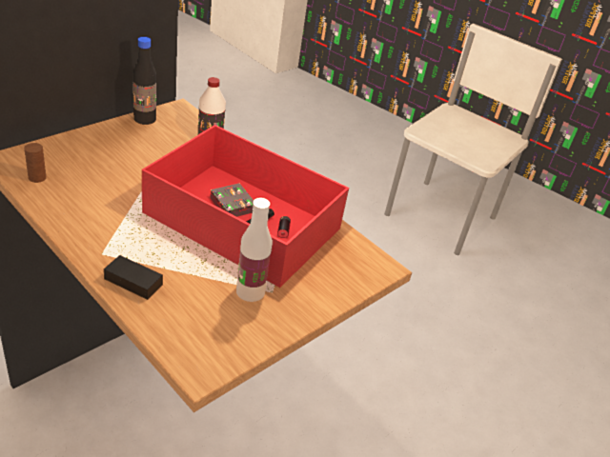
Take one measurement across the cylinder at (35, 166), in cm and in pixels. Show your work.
Physical size: about 9.3 cm
Edge pixels: (32, 142), (38, 182)
Size in pixels = sqrt((38 - 32)^2 + (182 - 142)^2) = 40 px
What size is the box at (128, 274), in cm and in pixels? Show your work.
Physical size: about 11.5 cm
Edge pixels: (108, 264), (158, 289)
Size in pixels = sqrt((158 - 108)^2 + (289 - 264)^2) = 56 px
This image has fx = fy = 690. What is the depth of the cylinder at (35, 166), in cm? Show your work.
Distance from the camera = focal length * physical size / size in pixels = 690 * 9.3 / 40 = 160.4 cm
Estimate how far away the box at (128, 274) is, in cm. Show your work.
Distance from the camera = focal length * physical size / size in pixels = 690 * 11.5 / 56 = 141.7 cm
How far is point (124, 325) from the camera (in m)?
1.32
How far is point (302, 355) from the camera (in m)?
2.55
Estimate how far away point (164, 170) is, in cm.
157.6
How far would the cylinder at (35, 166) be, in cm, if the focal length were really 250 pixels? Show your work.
Distance from the camera = focal length * physical size / size in pixels = 250 * 9.3 / 40 = 58.1 cm
